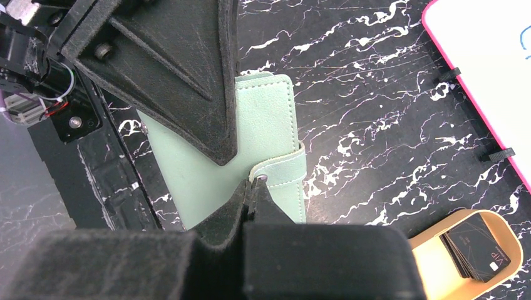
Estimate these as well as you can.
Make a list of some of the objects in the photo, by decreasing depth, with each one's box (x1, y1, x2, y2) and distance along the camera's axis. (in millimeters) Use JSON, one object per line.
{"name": "whiteboard with pink frame", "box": [422, 0, 531, 191], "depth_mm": 412}
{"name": "black card", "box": [447, 213, 510, 282], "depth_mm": 406}

